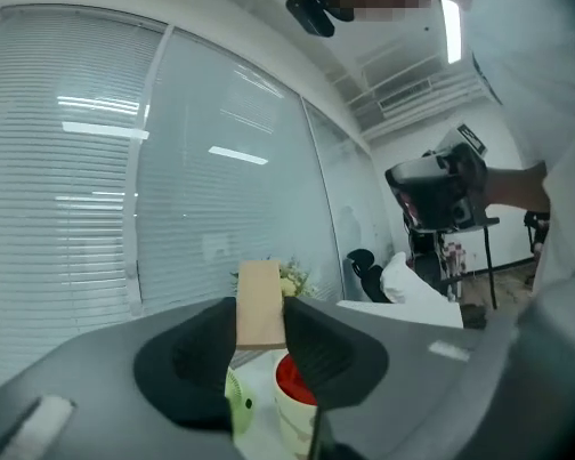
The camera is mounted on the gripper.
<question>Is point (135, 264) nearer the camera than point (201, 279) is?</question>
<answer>Yes</answer>
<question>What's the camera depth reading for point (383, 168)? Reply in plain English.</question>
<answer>I'd say 270.8 centimetres.</answer>
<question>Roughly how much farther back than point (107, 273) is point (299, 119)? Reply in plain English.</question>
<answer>Point (299, 119) is 79.5 centimetres farther back.</answer>
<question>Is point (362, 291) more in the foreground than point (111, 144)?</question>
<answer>No</answer>
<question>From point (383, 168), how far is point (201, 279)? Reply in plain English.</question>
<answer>My estimate is 318.6 centimetres.</answer>
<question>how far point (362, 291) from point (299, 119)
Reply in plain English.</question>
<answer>My estimate is 140.5 centimetres.</answer>
